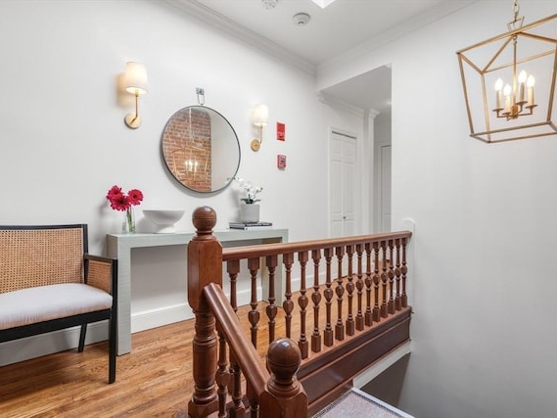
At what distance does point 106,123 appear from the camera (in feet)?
7.08

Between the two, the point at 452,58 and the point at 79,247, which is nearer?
the point at 79,247

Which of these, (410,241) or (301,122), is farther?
(301,122)

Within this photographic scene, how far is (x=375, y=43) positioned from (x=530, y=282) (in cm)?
264

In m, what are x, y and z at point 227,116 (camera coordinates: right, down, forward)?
(-0.51, -0.92, 2.90)

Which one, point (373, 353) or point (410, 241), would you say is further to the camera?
point (410, 241)

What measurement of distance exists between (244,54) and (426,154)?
6.81 ft

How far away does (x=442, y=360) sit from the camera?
2677 mm

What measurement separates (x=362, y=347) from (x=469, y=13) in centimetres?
290

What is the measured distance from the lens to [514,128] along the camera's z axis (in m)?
1.88

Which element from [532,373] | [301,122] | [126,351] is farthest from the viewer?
[301,122]

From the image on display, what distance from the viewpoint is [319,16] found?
282cm

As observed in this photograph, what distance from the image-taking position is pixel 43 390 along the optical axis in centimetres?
153

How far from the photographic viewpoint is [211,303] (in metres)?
1.12

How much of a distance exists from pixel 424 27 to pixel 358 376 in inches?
123

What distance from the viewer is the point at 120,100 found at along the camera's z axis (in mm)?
2223

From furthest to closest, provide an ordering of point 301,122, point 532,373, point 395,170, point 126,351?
point 301,122
point 395,170
point 532,373
point 126,351

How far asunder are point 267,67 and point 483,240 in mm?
2701

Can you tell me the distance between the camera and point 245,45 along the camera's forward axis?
120 inches

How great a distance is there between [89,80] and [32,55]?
0.33 m

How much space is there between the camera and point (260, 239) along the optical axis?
9.99ft

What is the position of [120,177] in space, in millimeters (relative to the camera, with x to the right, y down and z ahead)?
(-1221, -243, 2227)

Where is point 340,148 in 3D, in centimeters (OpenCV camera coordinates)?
(88, -87, 422)
